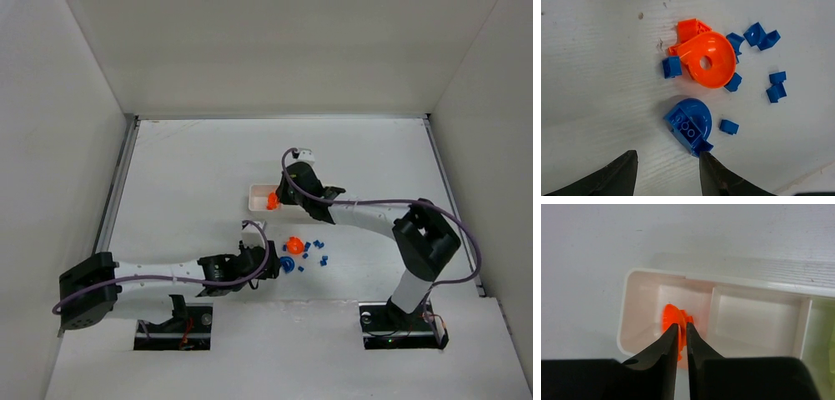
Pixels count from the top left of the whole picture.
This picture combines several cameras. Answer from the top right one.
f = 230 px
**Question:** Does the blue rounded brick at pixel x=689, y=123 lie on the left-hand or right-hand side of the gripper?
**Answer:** right

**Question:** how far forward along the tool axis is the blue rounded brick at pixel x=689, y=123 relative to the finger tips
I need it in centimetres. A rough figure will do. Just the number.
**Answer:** 4

